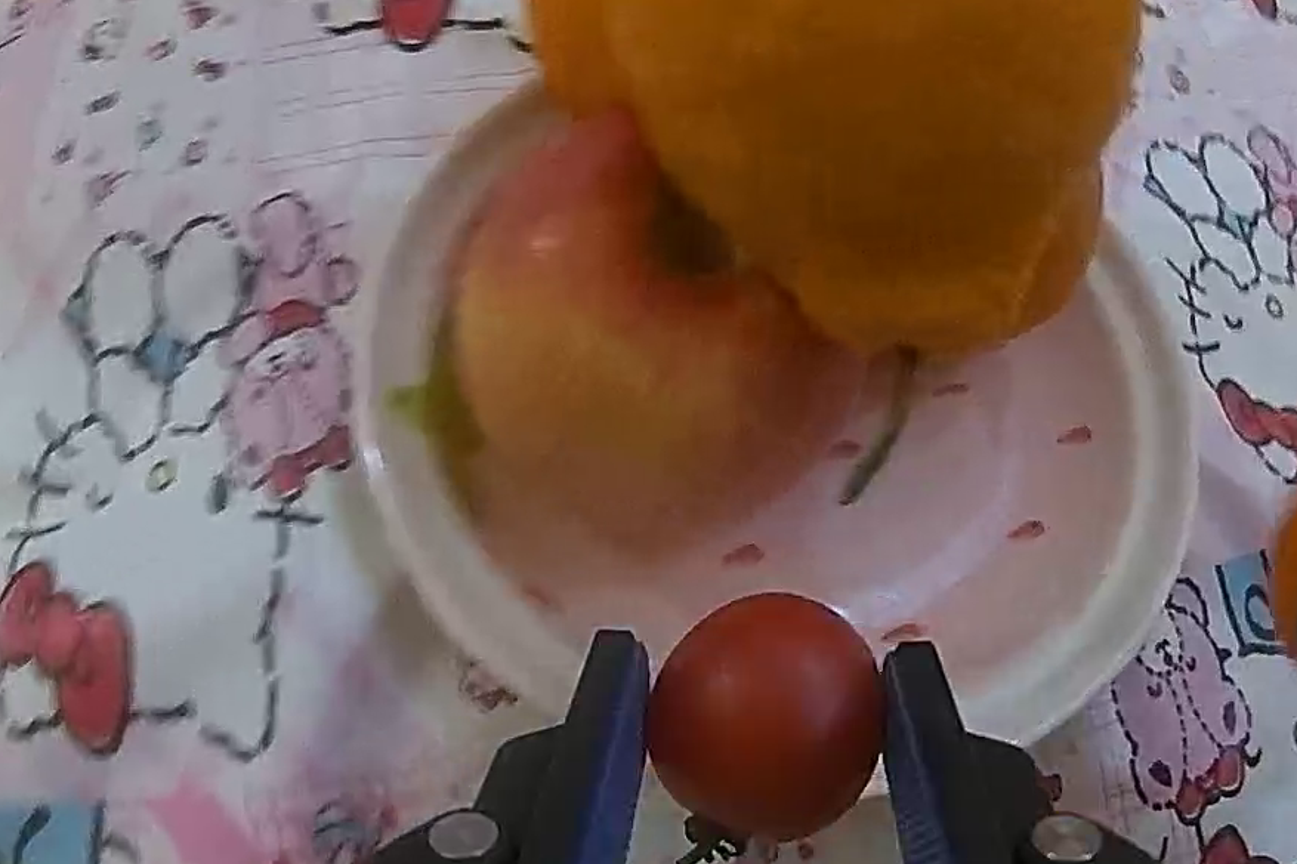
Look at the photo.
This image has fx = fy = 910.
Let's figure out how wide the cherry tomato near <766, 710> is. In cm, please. Approx. 3.1 cm
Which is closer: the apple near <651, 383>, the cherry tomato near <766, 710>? The cherry tomato
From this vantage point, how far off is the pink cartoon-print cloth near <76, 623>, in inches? Approx. 5.9 in
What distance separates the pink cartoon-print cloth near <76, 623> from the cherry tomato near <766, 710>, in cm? Approx. 14.9 cm
